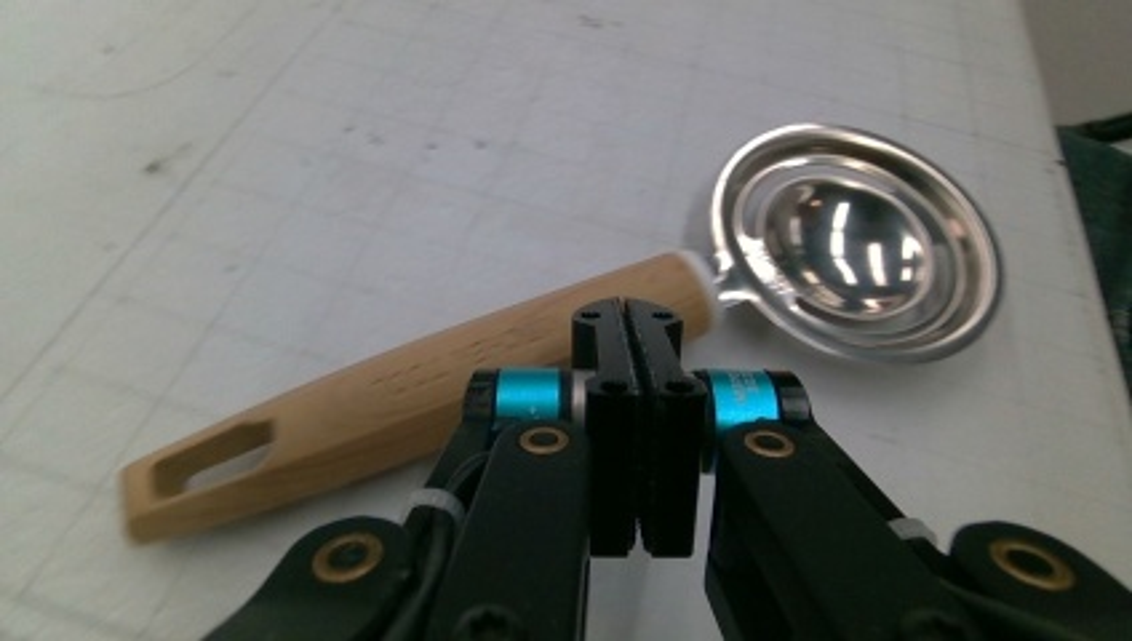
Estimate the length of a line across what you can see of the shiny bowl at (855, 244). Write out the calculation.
Actual size ≈ 7.3 cm
Opposite edges: (719, 179), (991, 311)
Apparent size = √((991 - 719)² + (311 - 179)²) = 302 px
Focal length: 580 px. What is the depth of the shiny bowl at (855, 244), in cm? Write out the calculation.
Depth = focal length × actual size / apparent size = 580 × 7.3 / 302 = 14.0 cm
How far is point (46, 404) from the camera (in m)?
0.120
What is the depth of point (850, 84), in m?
0.201
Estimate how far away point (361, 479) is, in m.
0.117
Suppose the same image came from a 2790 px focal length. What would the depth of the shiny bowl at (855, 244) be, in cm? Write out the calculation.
Depth = focal length × actual size / apparent size = 2790 × 7.3 / 302 = 67.4 cm
